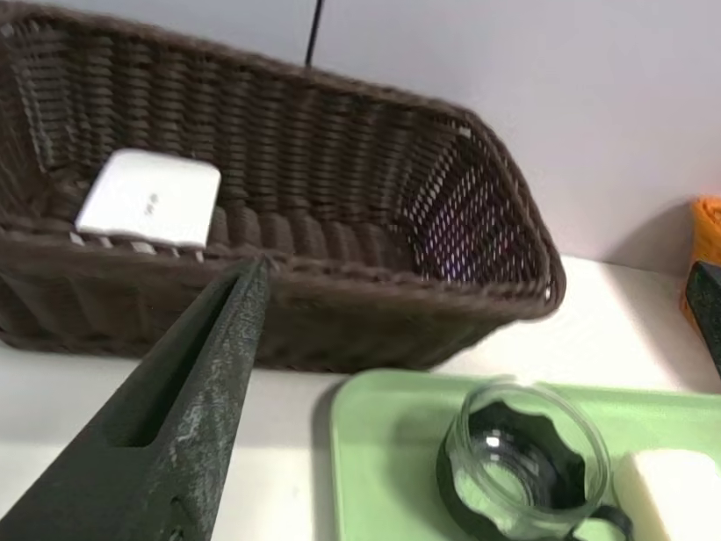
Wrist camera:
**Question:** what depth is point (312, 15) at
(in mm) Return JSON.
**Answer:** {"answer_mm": 353}

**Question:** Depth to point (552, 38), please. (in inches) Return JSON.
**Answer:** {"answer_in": 14.5}

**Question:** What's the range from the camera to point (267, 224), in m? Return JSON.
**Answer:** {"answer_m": 0.392}

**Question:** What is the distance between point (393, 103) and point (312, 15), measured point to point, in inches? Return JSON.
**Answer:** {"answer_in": 2.8}

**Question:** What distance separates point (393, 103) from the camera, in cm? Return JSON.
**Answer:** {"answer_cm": 37.4}

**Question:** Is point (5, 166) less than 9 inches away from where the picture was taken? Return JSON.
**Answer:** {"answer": false}

